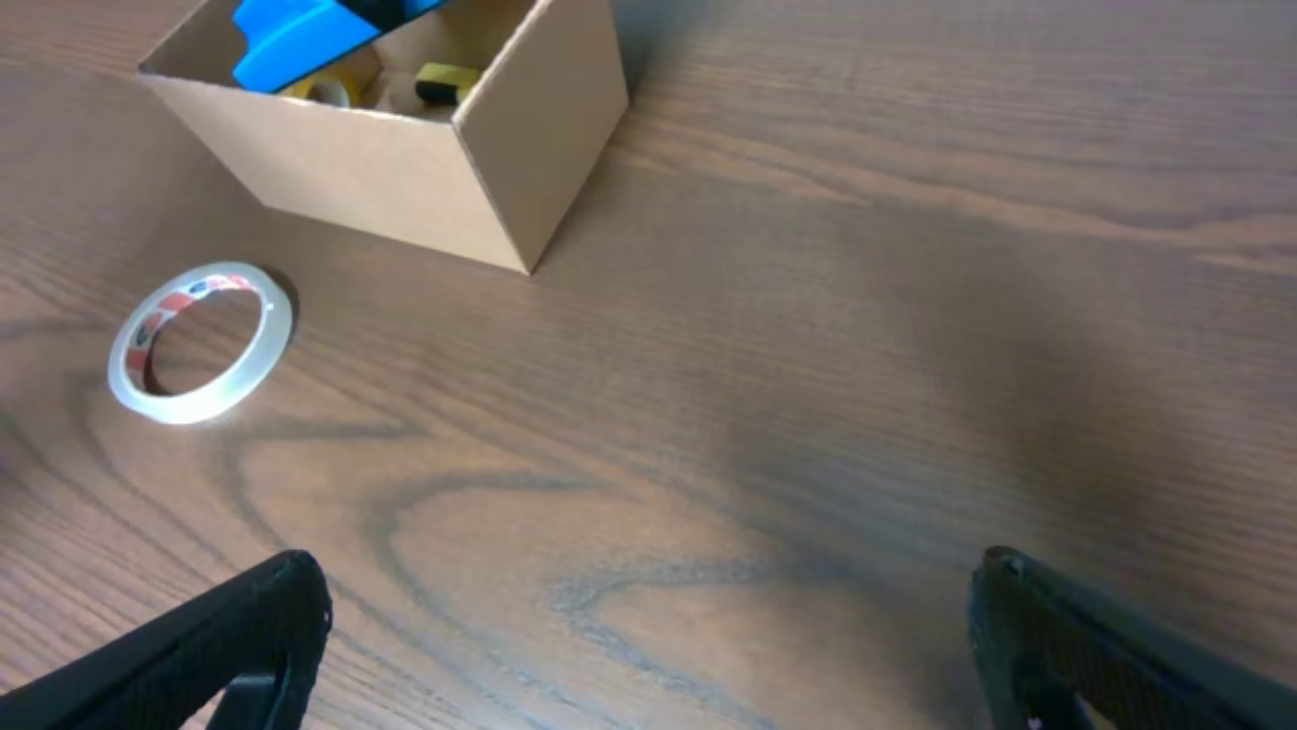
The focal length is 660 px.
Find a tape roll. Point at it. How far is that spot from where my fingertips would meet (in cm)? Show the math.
Where the fingertips would meet: at (641, 603), depth ≈ 9.5 cm
Tape roll: at (199, 404), depth ≈ 32.6 cm
Ahead = object depth - fingertip depth = 32.6 - 9.5 = 23.1 cm
Right of the fingertips ≈ -22.1 cm
Down from the fingertips ≈ -1.4 cm
Total distance = sqrt(ahead^2 + right^2 + down^2) = sqrt(23.1^2 + (-22.1)^2 + (-1.4)^2) = 32.0 cm
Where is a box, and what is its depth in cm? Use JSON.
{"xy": [452, 179], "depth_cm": 28.9}
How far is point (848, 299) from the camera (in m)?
0.31
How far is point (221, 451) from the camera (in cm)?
31.7
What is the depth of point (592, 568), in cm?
26.3
